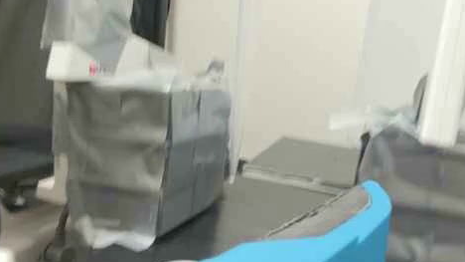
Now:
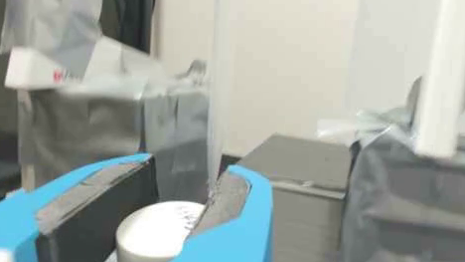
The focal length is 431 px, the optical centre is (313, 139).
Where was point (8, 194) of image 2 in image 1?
[39, 183]
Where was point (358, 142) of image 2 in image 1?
[367, 133]
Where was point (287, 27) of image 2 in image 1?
[297, 32]
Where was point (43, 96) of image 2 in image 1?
[79, 88]
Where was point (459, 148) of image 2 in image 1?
[460, 140]
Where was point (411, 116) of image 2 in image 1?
[417, 111]
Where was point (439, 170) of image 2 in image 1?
[441, 158]
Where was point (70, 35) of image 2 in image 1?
[104, 32]
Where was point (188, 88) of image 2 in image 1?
[209, 84]
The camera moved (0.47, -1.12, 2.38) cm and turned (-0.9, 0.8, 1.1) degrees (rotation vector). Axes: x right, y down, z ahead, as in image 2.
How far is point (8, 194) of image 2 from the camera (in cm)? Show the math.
In image 1: (39, 183)
Lens distortion: too large to triangulate
Estimated depth ≈ 35.8 cm
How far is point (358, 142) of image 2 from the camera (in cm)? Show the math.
In image 1: (367, 133)
Lens distortion: small
Without the rotation = (367, 133) rotated by (0.9, -0.8, -1.1) degrees = (361, 125)
Parallax in y = 125 − 142 = -17 px
Pixels from centre = 125 − 139 = -14 px
Depth = (focal length × move down − pixels from centre × move ahead) / parallax = (431 × (-1.12) − (-14) × 2.38) / (-17) = (-482.72 − (-33.32)) / (-17) = -449.4 / (-17) = 26.4 cm
